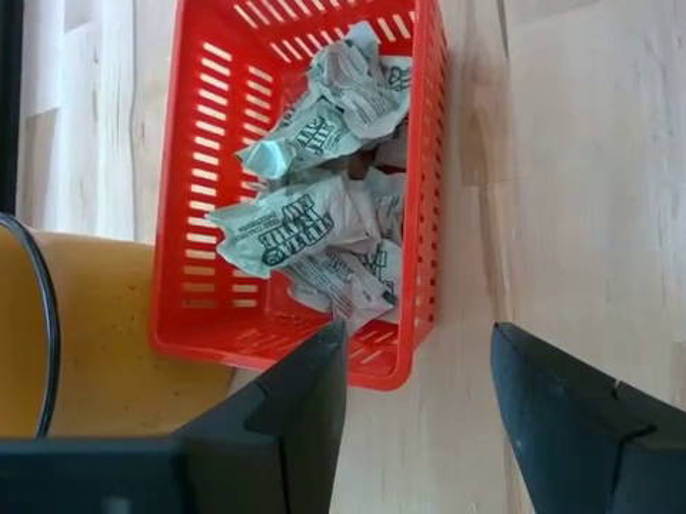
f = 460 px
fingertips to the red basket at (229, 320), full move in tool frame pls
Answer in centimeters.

Go 7.7 centimetres to the left, 3.9 centimetres down and 8.7 centimetres forward.

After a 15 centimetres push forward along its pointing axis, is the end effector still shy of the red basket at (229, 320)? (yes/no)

no

